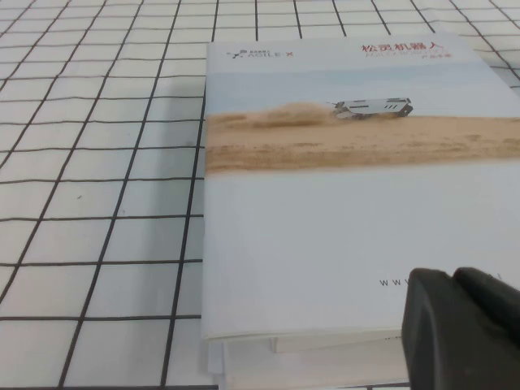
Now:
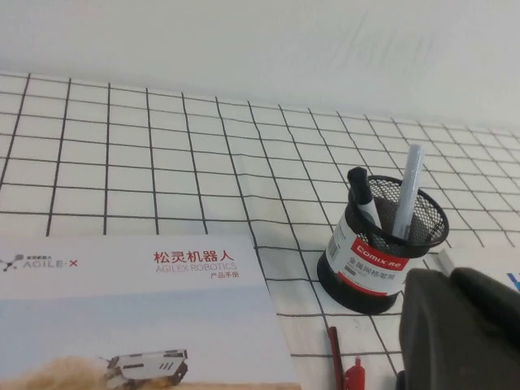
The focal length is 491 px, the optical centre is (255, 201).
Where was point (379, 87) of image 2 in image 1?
out of view
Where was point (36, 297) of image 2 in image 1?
[262, 71]
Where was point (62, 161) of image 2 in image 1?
[259, 26]
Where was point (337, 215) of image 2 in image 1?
out of view
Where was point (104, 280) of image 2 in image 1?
[318, 62]
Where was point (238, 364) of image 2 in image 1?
[466, 105]
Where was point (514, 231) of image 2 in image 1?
out of view
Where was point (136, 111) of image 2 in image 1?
out of view
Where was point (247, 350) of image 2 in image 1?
[473, 98]
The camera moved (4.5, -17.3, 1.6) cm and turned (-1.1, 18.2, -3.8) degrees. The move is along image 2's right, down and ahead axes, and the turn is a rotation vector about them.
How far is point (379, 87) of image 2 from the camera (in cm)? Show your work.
Same point in image 1: out of view, so can't triangulate
Estimated depth ≈ 75.0 cm
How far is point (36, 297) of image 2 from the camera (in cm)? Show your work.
Same point in image 1: (262, 71)
Lens distortion: small
Without the rotation = (262, 71) rotated by (1.1, -18.2, 3.8) degrees = (111, 50)
Parallax in y = 50 - 297 = -247 px
Pixels from centre = 50 - 201 = -151 px
Depth = (focal length · move down - pixels from centre · move ahead) / parallax = (491 · (-17.3) - (-151) · 1.6) / (-247) = (-8494.3 - (-241.6)) / (-247) = -8252.7 / (-247) = 33.4 cm
